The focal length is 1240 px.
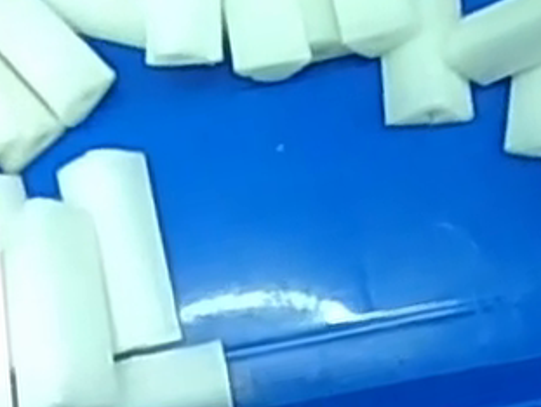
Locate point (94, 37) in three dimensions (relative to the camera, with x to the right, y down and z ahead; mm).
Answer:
(-42, -40, 295)

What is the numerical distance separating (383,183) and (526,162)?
0.112ft

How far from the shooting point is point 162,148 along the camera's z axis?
0.977ft

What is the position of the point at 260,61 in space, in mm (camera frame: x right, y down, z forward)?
(-2, -33, 288)

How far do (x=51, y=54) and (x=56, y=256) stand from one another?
51 millimetres

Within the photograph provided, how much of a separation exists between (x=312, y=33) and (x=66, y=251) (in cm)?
7.5

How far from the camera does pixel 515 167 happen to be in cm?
29.6

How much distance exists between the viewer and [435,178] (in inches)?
11.70

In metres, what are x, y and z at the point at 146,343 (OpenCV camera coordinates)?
(-0.028, 0.031, 0.281)

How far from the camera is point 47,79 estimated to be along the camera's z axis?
0.289 metres

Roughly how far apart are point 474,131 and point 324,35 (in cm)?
4.4

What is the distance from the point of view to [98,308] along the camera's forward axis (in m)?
0.273

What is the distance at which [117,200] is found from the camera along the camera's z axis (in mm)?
287

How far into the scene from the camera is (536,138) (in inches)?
11.54

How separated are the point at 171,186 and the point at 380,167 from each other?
5.0 centimetres

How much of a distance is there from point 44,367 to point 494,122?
12.0 centimetres

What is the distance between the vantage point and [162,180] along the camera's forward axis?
0.296m

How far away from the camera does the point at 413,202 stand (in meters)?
0.296
